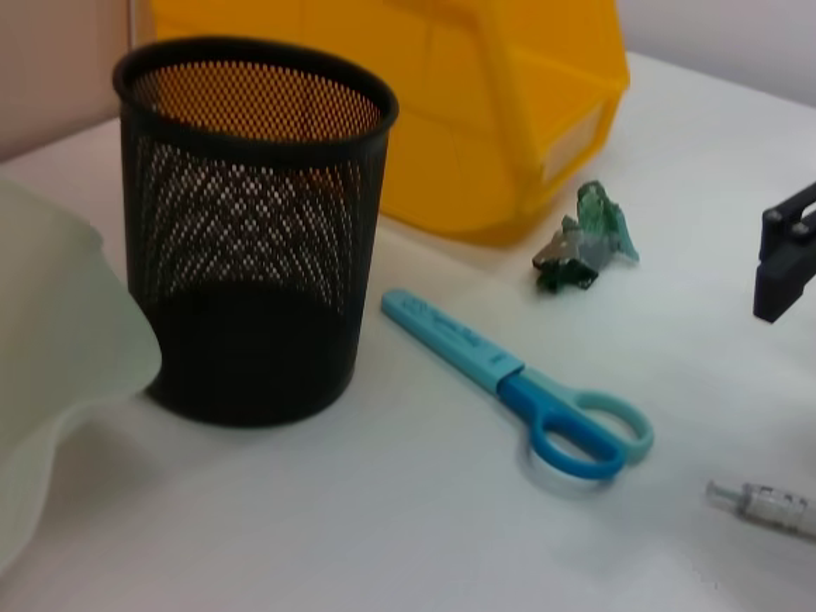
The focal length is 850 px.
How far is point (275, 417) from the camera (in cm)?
28.7
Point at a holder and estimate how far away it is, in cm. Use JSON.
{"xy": [253, 239], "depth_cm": 25.0}
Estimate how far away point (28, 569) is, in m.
0.232
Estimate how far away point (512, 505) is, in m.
0.281
